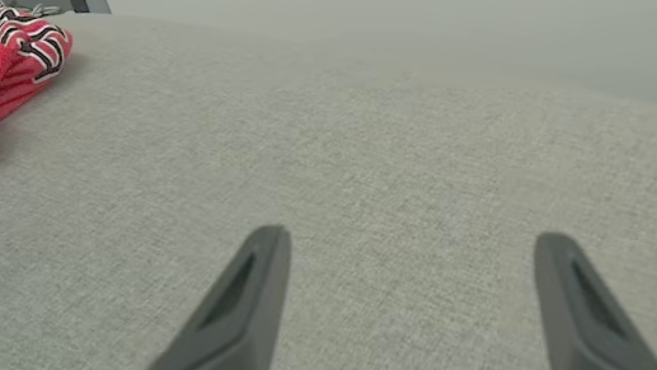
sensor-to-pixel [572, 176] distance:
0.263 meters
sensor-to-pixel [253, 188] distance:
0.290 meters
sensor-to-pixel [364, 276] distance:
0.230 meters
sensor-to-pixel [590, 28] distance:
0.593 meters
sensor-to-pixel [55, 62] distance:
0.422 meters
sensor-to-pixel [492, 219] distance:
0.244 meters
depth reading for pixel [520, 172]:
0.270 meters
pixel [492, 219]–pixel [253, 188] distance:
0.110 meters
